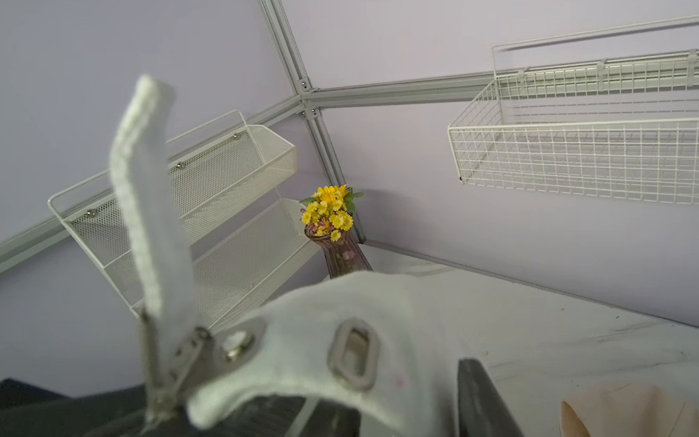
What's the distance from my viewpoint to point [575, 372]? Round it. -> 0.52 m
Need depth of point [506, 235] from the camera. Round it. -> 0.68 m
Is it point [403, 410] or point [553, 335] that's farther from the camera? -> point [553, 335]
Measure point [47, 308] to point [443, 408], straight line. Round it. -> 0.71 m
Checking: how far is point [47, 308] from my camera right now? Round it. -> 0.62 m
